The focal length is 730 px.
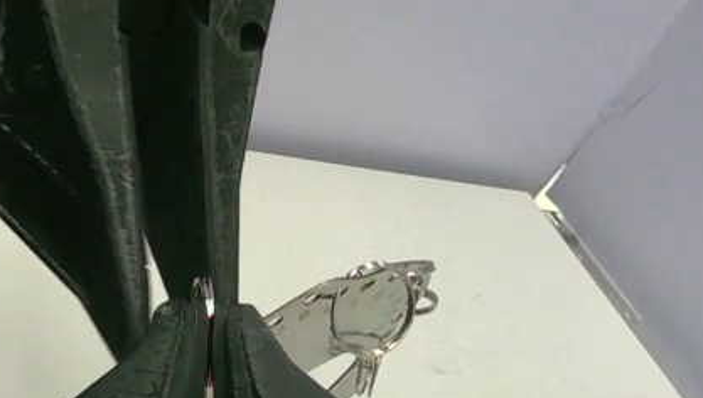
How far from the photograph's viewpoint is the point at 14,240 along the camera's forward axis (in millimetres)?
537

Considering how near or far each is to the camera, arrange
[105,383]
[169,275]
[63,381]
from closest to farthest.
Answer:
[105,383] < [169,275] < [63,381]

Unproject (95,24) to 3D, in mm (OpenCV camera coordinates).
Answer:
(-57, -39, 158)

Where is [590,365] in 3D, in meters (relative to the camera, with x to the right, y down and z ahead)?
(0.229, 0.163, 0.756)

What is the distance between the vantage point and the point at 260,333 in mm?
120

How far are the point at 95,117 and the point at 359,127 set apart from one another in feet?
2.274

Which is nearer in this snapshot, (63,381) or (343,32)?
(63,381)

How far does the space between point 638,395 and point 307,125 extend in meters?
0.425

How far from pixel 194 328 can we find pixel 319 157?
0.731 meters

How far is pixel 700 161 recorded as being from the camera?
850 millimetres

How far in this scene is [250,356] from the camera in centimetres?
10.8

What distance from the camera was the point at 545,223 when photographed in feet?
3.110

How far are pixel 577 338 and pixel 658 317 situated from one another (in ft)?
0.465

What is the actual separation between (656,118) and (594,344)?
282 mm

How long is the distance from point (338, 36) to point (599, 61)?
1.073 feet

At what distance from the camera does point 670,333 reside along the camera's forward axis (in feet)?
2.817

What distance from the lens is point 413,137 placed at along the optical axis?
0.883 m

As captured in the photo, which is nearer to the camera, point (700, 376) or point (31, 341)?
point (31, 341)

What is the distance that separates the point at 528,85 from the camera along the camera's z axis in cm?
88.6

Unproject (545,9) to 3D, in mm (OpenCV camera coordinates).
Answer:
(198, -198, 820)

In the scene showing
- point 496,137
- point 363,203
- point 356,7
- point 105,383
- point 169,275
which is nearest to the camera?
point 105,383

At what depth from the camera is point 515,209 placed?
3.090ft

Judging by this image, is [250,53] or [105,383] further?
[250,53]
